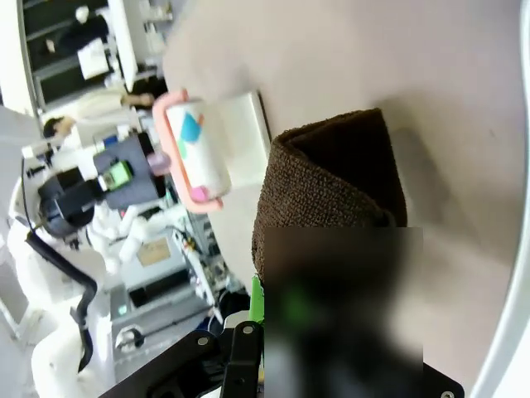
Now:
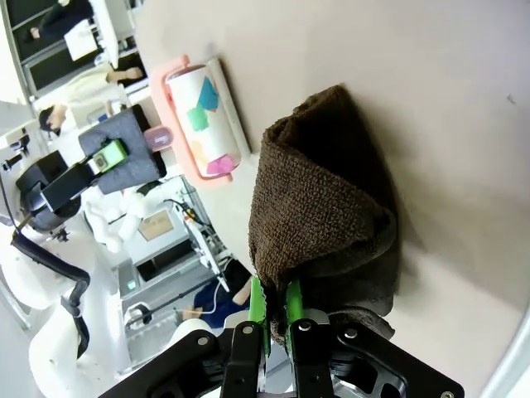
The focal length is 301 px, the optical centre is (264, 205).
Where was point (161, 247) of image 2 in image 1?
[156, 274]
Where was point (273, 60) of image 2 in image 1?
[313, 96]
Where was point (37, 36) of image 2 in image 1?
[52, 50]
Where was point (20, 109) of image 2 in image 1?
[27, 119]
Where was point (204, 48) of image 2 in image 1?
[243, 80]
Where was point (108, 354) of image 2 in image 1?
[94, 374]
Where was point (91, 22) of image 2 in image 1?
[104, 42]
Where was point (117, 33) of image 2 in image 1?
[136, 55]
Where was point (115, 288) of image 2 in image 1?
[106, 311]
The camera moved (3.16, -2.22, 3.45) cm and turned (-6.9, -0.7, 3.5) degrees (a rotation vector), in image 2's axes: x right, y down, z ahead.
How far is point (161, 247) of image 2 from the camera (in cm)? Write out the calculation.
Match in image 1: (156, 274)
Lens distortion: too large to triangulate
Estimated depth ≈ 544.1 cm
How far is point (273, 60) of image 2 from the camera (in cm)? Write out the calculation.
Match in image 1: (313, 96)
Lens distortion: too large to triangulate
Estimated depth ≈ 19.8 cm
